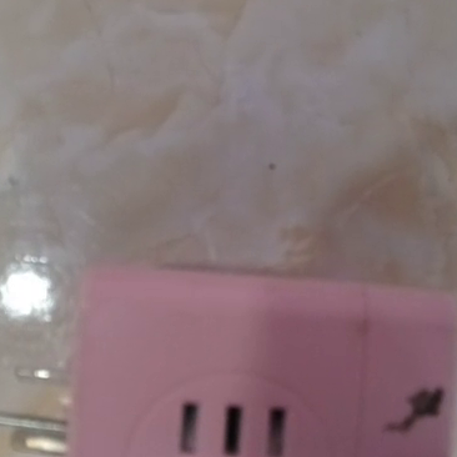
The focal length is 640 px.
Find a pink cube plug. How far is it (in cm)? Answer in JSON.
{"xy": [259, 377], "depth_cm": 8.9}
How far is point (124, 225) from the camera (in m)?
0.15
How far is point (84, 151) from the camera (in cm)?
15.3
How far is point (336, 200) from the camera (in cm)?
15.5
